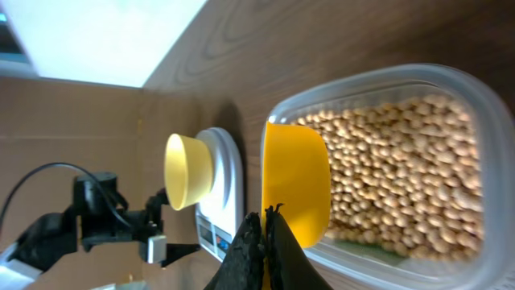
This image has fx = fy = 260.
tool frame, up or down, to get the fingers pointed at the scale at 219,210 down
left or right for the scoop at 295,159 right
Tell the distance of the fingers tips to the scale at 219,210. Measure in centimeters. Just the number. 32.3
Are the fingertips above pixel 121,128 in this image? no
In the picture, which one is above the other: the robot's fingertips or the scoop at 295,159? the scoop at 295,159
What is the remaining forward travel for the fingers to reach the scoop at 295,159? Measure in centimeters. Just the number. 3.1
